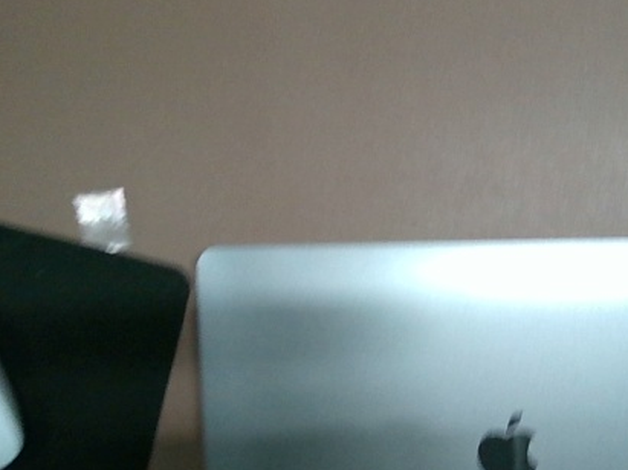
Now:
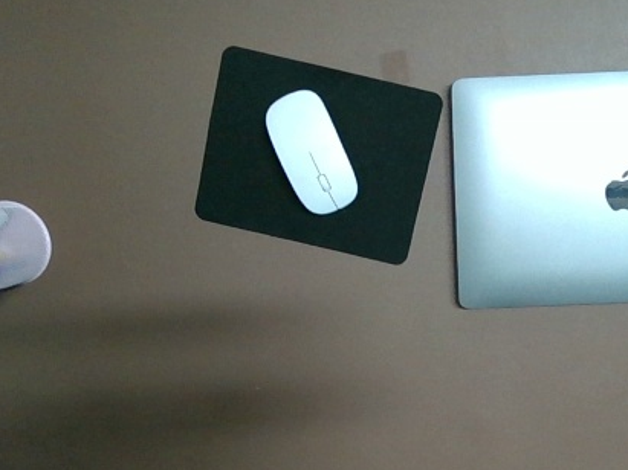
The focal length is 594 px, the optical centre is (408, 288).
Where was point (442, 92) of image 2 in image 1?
[188, 266]
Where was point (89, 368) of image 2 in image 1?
out of view
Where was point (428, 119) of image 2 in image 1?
[163, 316]
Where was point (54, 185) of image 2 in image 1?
out of view
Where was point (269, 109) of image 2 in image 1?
out of view
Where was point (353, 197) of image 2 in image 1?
[14, 454]
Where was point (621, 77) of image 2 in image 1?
[505, 249]
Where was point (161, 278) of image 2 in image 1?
out of view
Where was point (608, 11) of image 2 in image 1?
[483, 136]
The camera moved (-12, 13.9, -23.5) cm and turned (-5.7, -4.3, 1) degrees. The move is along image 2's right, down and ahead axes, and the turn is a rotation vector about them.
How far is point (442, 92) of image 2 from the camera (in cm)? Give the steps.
In image 1: (188, 266)
Lens distortion: small
Corrected for the turn = (188, 266) rotated by (5.7, 4.3, -1) degrees = (235, 211)
Parallax in x = 235 - 442 = -207 px
Pixels from centre = 235 - 408 = -173 px
Depth = (focal length × move right - pixels from centre × move ahead) / parallax = (594 × (-12) - (-173) × (-23.5)) / (-207) = (-7128 - 4065.5) / (-207) = -11193.5 / (-207) = 54.1 cm
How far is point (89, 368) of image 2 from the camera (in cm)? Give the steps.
In image 1: out of view, so can't triangulate
Estimated depth ≈ 58.5 cm
